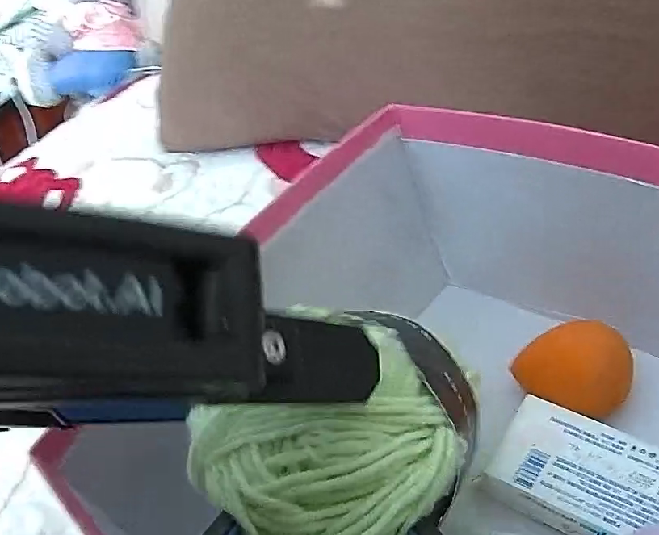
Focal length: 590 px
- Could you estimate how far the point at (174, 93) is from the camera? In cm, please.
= 53.2
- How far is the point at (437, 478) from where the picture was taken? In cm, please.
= 11.3
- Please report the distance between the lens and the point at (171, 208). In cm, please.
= 48.7
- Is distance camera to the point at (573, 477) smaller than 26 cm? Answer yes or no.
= Yes
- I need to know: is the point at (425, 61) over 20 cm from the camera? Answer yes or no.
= Yes
